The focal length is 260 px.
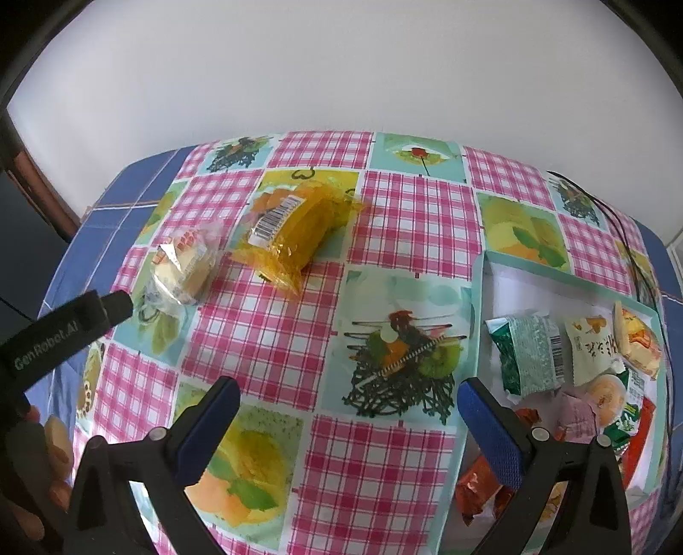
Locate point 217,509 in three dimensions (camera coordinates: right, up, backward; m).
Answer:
(-0.100, -0.163, -0.137)

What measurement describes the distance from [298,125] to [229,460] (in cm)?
40.2

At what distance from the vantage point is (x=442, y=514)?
0.425 ft

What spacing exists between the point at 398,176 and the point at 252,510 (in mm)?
339

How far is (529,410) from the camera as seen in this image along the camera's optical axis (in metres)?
0.120

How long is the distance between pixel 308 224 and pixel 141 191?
36.6cm

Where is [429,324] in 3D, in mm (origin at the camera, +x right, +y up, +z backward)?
(64, -18, -196)

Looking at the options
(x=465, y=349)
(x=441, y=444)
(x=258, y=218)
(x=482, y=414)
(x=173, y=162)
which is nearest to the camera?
(x=482, y=414)

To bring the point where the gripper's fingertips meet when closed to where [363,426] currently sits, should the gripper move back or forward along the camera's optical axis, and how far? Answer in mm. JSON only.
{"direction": "forward", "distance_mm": 37}

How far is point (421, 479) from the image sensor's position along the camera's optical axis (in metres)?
0.146

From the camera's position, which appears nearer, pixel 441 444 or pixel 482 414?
pixel 482 414

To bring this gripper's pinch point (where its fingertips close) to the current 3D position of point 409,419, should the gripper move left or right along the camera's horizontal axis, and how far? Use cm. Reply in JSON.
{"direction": "right", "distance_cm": 4.3}

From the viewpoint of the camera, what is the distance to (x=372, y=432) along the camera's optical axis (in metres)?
0.164

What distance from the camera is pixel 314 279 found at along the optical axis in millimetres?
217

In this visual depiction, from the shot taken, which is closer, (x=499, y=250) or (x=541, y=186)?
(x=499, y=250)

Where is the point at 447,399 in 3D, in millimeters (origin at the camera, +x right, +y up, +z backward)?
(73, -71, -170)

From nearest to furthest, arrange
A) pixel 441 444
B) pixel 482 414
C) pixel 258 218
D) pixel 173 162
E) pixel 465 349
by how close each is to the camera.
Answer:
pixel 482 414 < pixel 441 444 < pixel 465 349 < pixel 258 218 < pixel 173 162

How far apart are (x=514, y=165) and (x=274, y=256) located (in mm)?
330

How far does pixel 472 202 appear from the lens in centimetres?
24.1

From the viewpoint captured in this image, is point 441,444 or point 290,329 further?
point 290,329

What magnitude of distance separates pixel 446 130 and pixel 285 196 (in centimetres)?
23.1

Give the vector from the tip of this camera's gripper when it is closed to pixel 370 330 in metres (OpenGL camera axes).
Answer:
(0.017, 0.014, -0.068)

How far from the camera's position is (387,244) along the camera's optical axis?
22.5 cm

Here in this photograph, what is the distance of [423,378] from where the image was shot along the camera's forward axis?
178 mm

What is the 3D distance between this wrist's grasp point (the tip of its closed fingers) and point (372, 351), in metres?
0.063

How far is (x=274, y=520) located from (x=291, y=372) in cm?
11.8

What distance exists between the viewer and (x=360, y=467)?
0.504 ft
